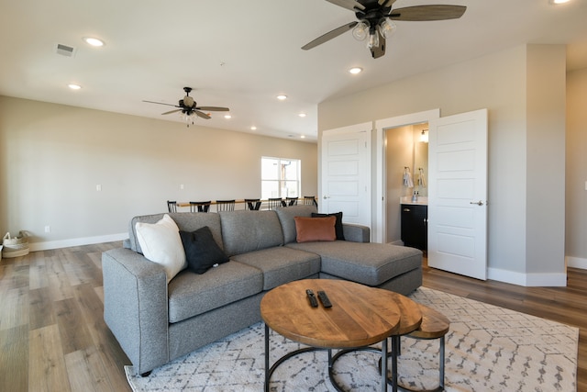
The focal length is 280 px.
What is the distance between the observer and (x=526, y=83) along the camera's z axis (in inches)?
125

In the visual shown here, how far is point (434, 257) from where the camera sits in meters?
3.86

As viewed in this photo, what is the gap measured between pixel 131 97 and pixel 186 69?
1.83 m

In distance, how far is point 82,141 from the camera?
5.46 m

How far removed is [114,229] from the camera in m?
5.92

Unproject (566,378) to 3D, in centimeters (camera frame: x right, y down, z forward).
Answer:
(163, 109, 166)

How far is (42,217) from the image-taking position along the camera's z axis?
5.09 m

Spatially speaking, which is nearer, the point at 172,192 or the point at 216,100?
the point at 216,100

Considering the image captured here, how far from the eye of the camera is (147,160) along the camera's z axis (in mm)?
6309

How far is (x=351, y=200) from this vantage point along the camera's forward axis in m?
4.75

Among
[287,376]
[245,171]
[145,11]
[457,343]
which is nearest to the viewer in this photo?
[287,376]

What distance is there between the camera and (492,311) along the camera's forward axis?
254cm

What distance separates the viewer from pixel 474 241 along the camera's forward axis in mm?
3443

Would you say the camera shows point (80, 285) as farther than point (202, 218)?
Yes

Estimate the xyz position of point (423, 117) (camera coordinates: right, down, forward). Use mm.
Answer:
(1846, -1122, 3934)

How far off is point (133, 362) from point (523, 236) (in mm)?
4012

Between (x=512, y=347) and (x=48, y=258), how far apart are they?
609 cm

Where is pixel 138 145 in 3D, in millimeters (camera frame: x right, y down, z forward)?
(-3454, -1127, 6180)

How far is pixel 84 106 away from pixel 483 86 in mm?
6767

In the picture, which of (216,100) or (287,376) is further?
(216,100)

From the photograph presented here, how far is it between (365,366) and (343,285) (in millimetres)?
526

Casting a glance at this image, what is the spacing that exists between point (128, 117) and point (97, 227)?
2.41 meters

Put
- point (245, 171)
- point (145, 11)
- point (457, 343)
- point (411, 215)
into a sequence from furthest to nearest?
point (245, 171)
point (411, 215)
point (145, 11)
point (457, 343)
